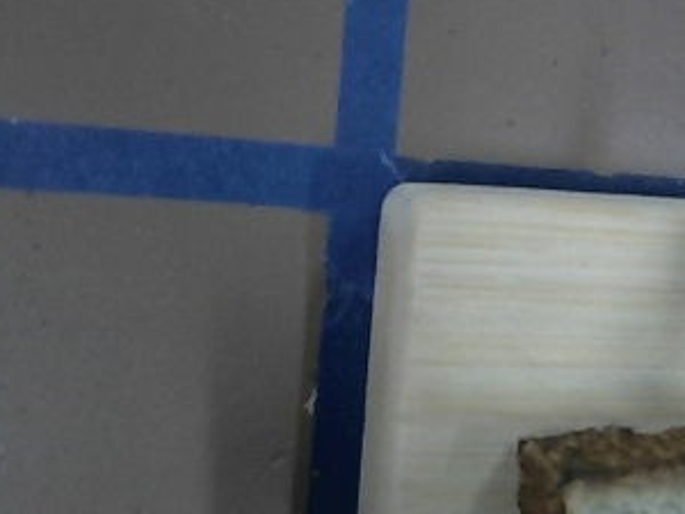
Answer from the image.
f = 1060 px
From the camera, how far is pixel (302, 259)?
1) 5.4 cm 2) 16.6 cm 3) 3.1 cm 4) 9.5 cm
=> 2)
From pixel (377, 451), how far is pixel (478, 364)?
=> 2.0 cm
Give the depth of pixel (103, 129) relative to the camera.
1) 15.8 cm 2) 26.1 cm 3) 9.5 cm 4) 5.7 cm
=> 1)
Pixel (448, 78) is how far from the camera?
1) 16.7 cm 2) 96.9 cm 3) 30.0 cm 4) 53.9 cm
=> 1)
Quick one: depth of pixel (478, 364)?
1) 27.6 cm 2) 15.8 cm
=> 2)
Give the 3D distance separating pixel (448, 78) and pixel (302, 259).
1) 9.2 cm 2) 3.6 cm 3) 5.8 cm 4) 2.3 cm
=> 2)
